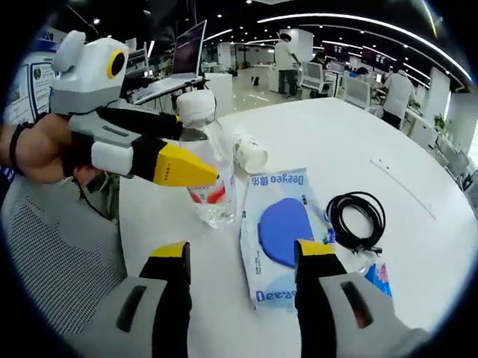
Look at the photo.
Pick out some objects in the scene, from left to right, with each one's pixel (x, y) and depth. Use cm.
- laptop: [188, 45], 46.1 cm
- white paper cup: [249, 154], 26.6 cm
- blue and white packet: [271, 283], 14.6 cm
- blue plastic object: [285, 221], 20.6 cm
- white office chair: [313, 77], 219.1 cm
- black coiled cable: [343, 236], 17.7 cm
- white office chair: [358, 92], 153.7 cm

